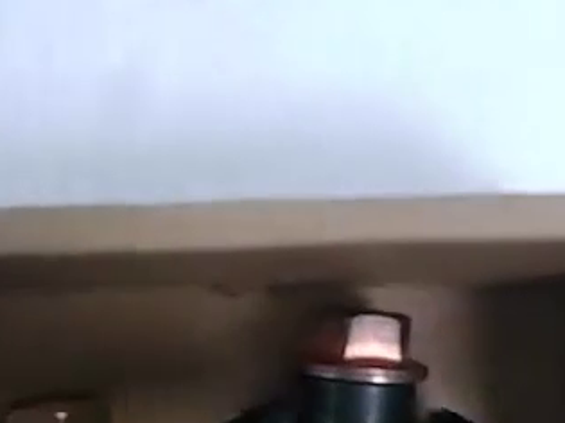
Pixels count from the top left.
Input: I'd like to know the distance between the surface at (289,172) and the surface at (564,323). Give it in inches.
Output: 2.1 in
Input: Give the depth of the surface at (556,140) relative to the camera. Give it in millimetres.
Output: 136 mm
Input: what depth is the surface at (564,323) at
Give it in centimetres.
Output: 13.1 cm
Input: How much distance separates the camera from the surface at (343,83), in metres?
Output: 0.137 m
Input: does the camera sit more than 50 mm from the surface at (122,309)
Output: yes
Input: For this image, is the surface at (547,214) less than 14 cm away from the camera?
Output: yes
